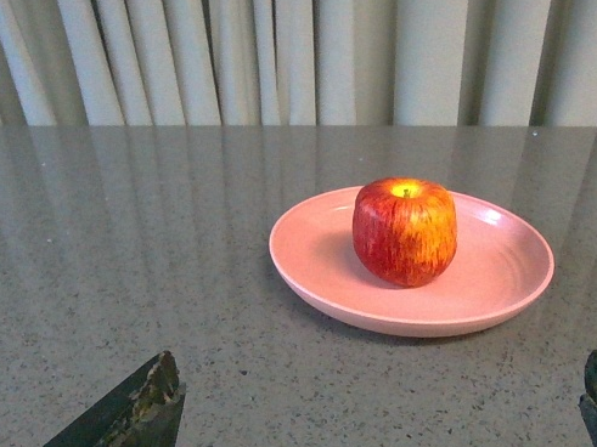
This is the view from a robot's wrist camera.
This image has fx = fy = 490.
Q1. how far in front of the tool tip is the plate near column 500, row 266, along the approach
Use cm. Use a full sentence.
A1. To be level with the plate near column 500, row 266, the gripper must still advance 22.6 cm.

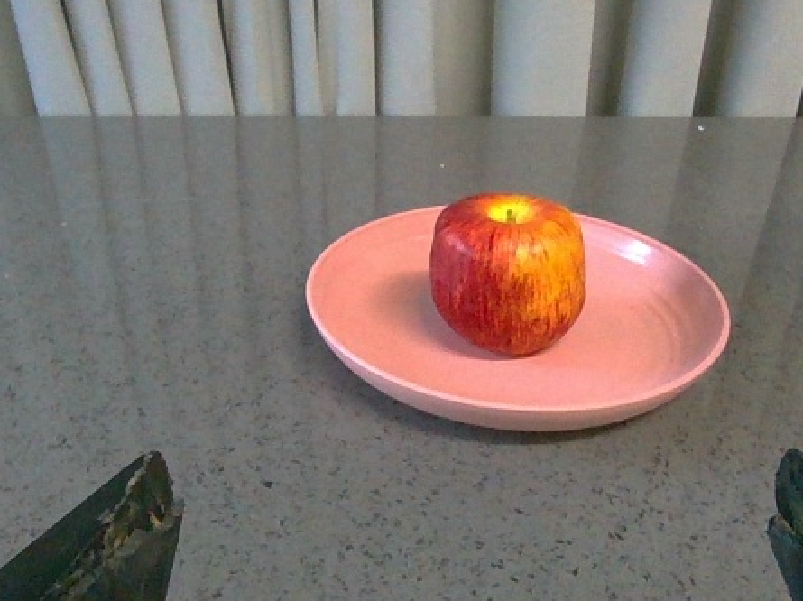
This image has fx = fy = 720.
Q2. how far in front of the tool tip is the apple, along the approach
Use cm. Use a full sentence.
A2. To be level with the apple, the gripper must still advance 18.9 cm.

